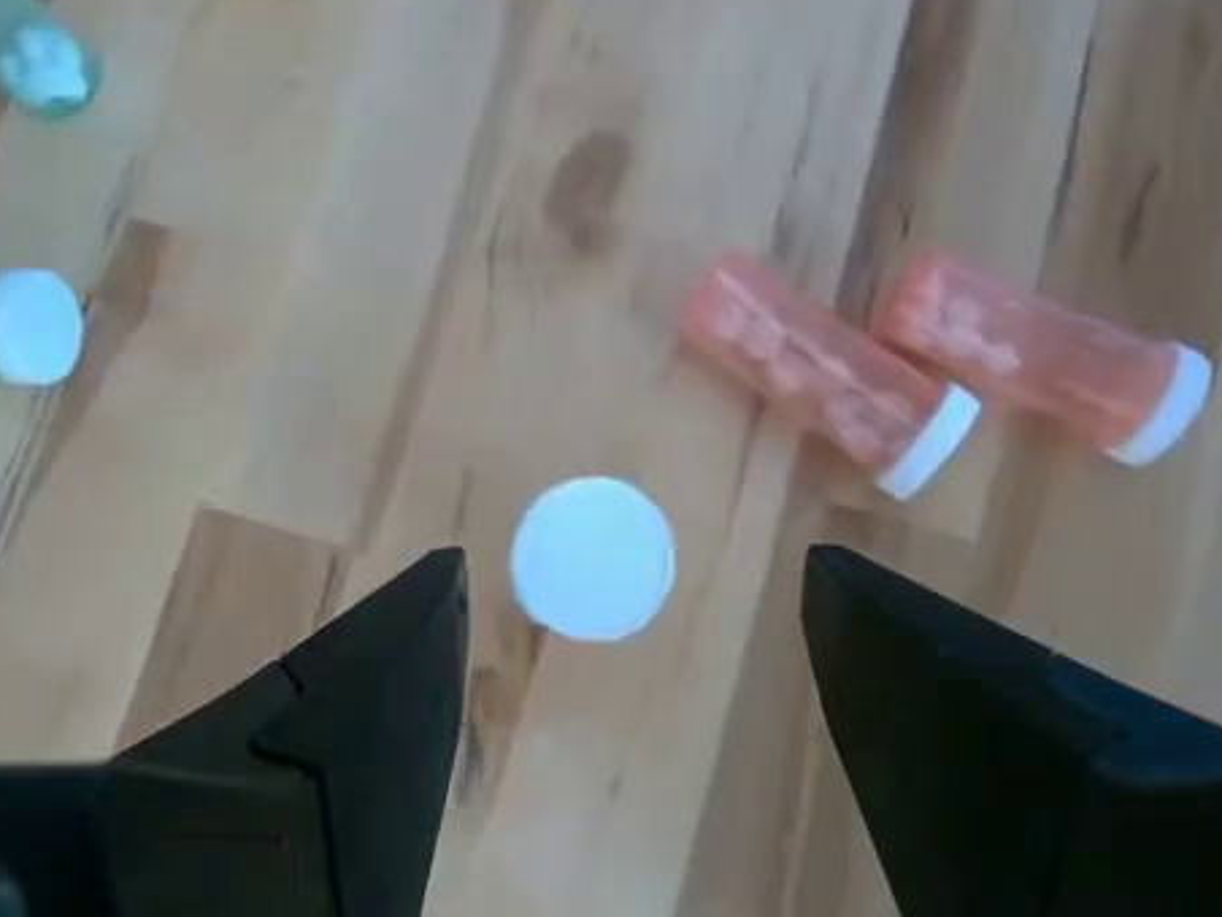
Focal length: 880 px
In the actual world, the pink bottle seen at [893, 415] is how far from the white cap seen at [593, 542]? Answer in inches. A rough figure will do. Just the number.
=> 3
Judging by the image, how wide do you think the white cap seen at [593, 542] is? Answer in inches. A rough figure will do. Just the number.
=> 1
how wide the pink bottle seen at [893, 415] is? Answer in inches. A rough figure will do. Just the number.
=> 1
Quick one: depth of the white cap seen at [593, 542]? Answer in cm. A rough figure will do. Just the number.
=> 14
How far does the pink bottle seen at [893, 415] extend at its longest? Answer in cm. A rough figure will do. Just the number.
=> 7
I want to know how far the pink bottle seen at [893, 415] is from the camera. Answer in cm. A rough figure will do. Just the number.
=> 19
